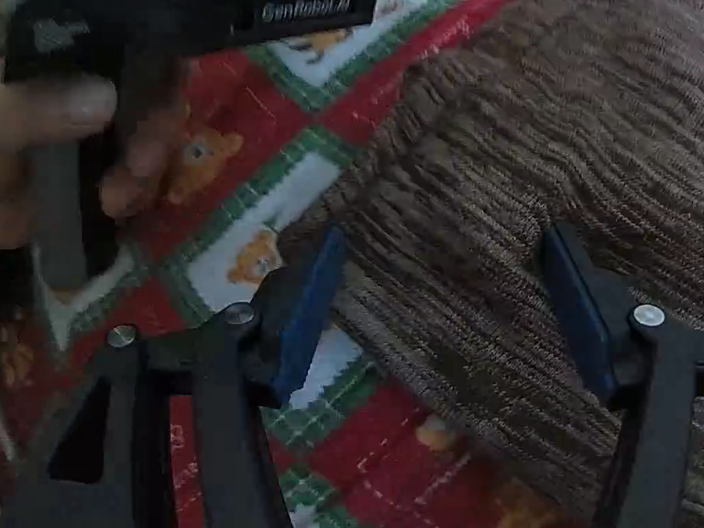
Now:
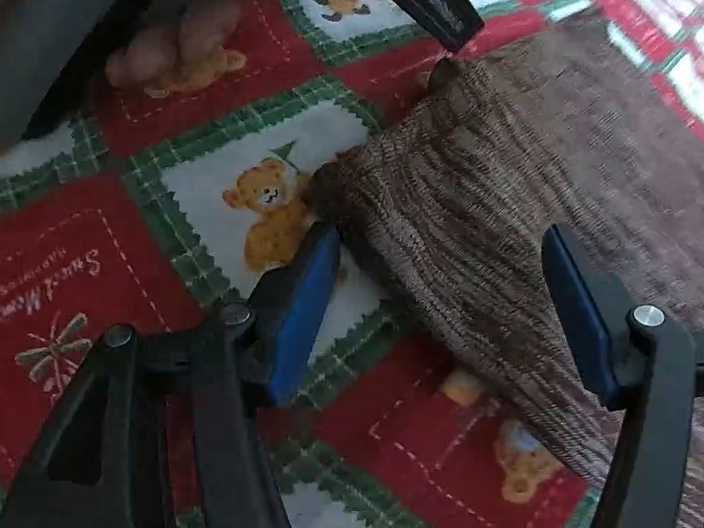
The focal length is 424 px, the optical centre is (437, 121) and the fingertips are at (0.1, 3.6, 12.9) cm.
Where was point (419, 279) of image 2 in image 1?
[378, 324]
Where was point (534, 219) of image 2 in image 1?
[516, 226]
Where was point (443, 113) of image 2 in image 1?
[411, 124]
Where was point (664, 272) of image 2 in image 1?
out of view
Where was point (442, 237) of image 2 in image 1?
[412, 268]
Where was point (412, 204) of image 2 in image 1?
[372, 246]
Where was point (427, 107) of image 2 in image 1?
[391, 125]
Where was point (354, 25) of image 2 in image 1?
[335, 58]
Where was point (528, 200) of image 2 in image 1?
[510, 203]
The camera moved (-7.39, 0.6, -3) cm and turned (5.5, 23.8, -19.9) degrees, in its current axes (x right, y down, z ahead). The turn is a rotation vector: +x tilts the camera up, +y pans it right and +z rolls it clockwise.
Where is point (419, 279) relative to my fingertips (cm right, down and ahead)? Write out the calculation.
Match in image 1: (378, 324)
Lens distortion: noticeable, but triangulation still works here
With the camera's turn undone = (378, 324) rotated by (-5.5, -23.8, 19.9) degrees = (69, 349)
Disparity in x = 69 − 419 = -350 px
Pixels from centre = 69 − 437 = -368 px
Depth = (focal length × move right − pixels from centre × move ahead) ÷ disparity = (424 × (-7.39) − (-368) × (-3)) ÷ (-350) = (-3133.36 − 1104) ÷ (-350) = -4237.36 ÷ (-350) = 12.1 cm
Right of the camera ≈ -0.5 cm
Down from the camera ≈ 4.7 cm
Offset = (right, down, depth) − fingertips = (-0.5, 4.7, 12.1) − (0.1, 3.6, 12.9) = (-0.6, 1.1, -0.8) cm
Between the fingers? yes
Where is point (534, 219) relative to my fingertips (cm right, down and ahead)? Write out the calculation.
Match in image 1: (516, 226)
Lens distortion: small
With the camera's turn undone = (516, 226) rotated by (-5.5, -23.8, 19.9) degrees = (289, 264)
Disparity in x = 289 − 534 = -245 px
Pixels from centre = 289 − 437 = -148 px
Depth = (focal length × move right − pixels from centre × move ahead) ÷ disparity = (424 × (-7.39) − (-148) × (-3)) ÷ (-245) = (-3133.36 − 444) ÷ (-245) = -3577.36 ÷ (-245) = 14.6 cm
Right of the camera ≈ 3.5 cm
Down from the camera ≈ 3.5 cm
Offset = (right, down, depth) − fingertips = (3.5, 3.5, 14.6) − (0.1, 3.6, 12.9) = (3.4, -0.1, 1.7) cm
Between the fingers? no
